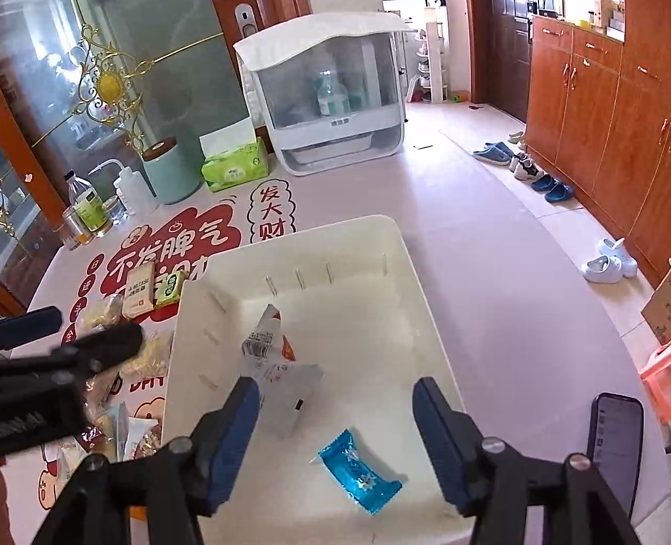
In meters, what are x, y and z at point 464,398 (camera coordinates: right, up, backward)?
(0.127, -0.121, -0.273)

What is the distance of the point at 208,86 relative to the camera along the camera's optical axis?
0.589 metres

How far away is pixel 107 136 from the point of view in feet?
1.899

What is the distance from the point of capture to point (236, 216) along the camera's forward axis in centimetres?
54.6

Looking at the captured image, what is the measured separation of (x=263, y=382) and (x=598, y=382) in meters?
0.355

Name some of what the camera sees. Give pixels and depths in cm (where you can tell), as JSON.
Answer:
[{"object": "blue packet", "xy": [361, 470], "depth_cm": 22.4}, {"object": "phone", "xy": [614, 446]}, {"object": "white bin", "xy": [418, 276]}]

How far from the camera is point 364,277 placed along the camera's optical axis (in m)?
0.387

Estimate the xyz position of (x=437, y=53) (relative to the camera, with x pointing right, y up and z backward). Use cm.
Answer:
(94.5, 210.0, -235.4)

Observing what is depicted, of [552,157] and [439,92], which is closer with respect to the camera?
[552,157]

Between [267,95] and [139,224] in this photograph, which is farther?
[139,224]

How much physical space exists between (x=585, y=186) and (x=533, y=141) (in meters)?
0.516

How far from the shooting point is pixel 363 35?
41.6 cm

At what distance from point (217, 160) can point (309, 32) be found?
0.319 m

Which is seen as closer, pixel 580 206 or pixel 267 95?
pixel 267 95

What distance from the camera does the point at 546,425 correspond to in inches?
9.14

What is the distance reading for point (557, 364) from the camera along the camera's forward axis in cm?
27.1

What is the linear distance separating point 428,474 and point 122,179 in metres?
0.772

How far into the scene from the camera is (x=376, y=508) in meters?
0.205
